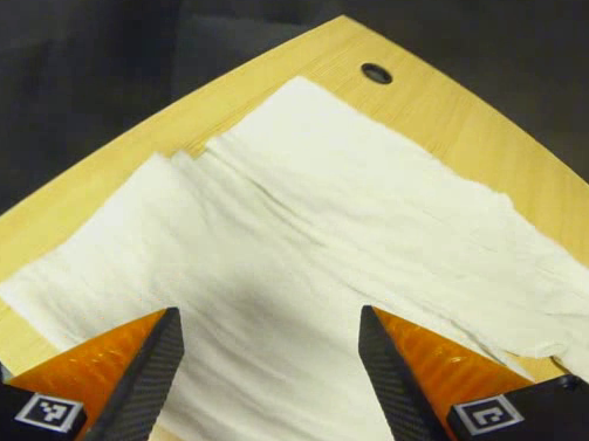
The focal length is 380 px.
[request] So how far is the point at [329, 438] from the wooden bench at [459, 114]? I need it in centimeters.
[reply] 55.0 centimeters
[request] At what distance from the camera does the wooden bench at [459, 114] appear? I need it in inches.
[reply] 21.8 inches
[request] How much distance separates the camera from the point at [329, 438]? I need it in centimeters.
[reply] 26.3 centimeters
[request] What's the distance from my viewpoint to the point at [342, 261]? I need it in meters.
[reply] 0.353 meters
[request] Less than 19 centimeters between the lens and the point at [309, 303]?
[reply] no
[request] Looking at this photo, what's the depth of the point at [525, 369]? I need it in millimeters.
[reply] 341 millimeters
